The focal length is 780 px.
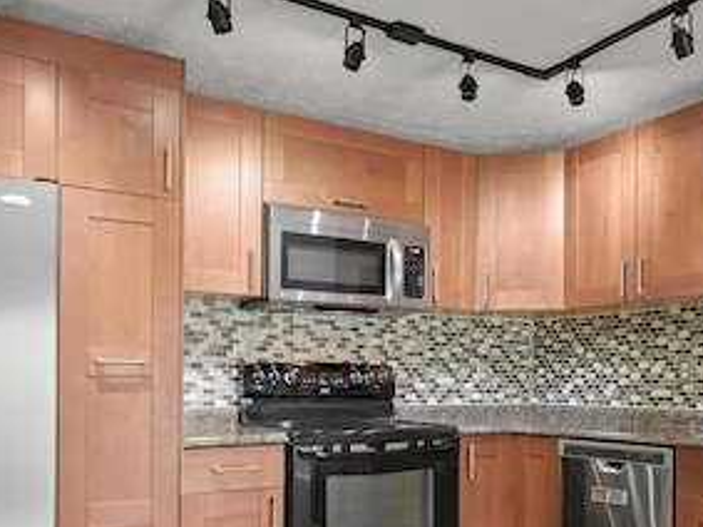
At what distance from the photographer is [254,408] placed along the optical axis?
350 cm

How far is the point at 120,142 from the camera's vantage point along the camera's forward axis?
2.87 meters

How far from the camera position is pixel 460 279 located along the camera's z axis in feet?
12.7

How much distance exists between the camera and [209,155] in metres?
3.37

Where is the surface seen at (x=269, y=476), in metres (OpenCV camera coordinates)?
(-0.31, 0.82, 2.94)

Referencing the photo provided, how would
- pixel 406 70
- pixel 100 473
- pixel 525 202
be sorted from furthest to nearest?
pixel 525 202 > pixel 406 70 > pixel 100 473

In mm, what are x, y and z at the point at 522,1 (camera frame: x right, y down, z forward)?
(558, -814, 2578)

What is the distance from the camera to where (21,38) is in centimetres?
277

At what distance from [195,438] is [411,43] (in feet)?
5.25

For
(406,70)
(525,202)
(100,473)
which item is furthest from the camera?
(525,202)

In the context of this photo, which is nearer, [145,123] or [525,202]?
[145,123]

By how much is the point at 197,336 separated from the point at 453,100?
1525mm

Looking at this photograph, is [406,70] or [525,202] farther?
[525,202]

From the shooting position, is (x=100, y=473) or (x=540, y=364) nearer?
(x=100, y=473)

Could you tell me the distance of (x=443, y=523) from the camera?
3.20m

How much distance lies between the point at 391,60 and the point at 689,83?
1.21 metres

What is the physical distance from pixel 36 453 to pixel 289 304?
1358 millimetres

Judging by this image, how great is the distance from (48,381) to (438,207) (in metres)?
2.07

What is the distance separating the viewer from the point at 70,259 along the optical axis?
2.72 meters

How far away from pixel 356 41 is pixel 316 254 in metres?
0.94

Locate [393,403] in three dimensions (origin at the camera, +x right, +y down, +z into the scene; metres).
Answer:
(0.22, 0.72, 3.90)

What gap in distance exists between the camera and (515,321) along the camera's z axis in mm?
4381

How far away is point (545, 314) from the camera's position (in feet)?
13.9
